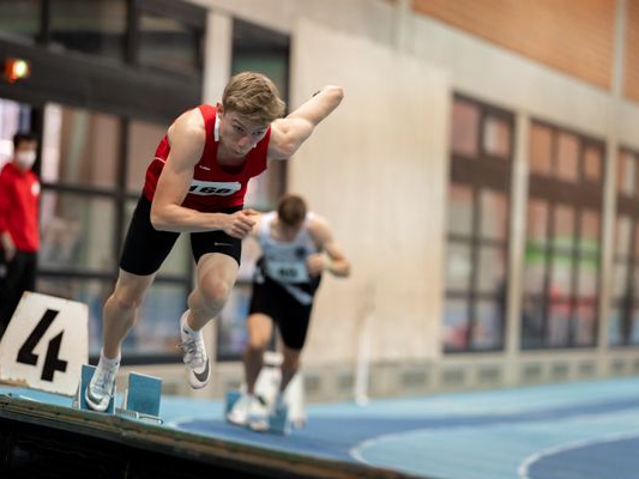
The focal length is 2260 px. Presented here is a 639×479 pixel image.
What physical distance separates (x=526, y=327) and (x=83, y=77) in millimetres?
17175

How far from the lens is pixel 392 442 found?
20294 mm

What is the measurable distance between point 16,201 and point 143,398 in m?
7.37

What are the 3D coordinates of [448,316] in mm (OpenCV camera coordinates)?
(1876, 1121, 32696)

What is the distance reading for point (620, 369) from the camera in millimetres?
42751

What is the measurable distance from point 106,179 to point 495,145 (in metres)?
14.0

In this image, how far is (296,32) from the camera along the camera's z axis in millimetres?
25860

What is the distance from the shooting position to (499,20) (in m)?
34.2

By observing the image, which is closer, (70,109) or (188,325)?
(188,325)

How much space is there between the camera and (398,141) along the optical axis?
2962 centimetres

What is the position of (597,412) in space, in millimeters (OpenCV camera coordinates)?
(3571, 2224, 28969)

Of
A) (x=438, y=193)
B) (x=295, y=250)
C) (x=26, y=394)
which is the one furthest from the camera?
(x=438, y=193)

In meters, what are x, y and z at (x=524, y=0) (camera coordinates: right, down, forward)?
(3.21, -3.74, 35.31)

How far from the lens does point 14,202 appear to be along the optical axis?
17.8 meters

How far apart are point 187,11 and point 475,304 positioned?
1213cm

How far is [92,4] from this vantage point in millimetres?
20876

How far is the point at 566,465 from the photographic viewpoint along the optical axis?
18.4 m

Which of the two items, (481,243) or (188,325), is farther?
(481,243)

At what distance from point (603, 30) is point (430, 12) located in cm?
1029

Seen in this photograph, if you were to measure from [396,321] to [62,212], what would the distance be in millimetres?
10066

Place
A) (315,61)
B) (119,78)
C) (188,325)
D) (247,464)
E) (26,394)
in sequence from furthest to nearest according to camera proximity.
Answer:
1. (315,61)
2. (119,78)
3. (26,394)
4. (188,325)
5. (247,464)

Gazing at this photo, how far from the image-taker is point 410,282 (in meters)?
30.5

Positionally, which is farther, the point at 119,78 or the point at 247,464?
the point at 119,78
